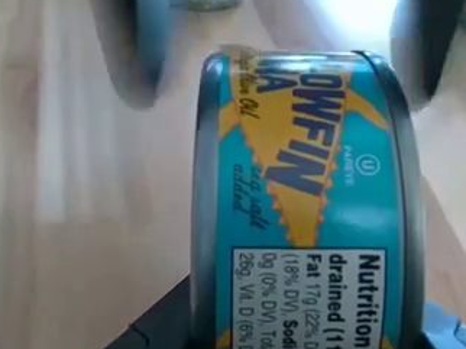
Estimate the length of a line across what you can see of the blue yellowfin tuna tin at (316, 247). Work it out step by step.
Physical span: about 3.4 cm
Opposite edges: (192, 244), (423, 251)
Span in pixels = sqrt((423 - 192)^2 + (251 - 244)^2) = 231 px
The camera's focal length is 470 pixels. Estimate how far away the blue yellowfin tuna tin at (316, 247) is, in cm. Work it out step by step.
Depth = focal length * physical span / span in pixels = 470 * 3.4 / 231 = 6.9 cm
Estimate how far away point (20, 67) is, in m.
0.201
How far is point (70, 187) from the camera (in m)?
0.171
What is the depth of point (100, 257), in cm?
15.7
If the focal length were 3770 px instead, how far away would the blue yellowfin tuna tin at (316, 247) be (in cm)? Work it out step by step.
Depth = focal length * physical span / span in pixels = 3770 * 3.4 / 231 = 55.5 cm
